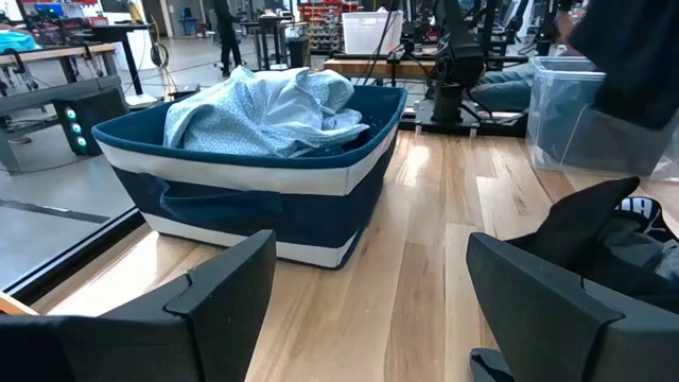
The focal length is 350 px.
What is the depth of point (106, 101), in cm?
304.6
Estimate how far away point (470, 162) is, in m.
0.58
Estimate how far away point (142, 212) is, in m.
0.38
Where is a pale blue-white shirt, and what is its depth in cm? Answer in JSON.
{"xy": [266, 106], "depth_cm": 37.2}
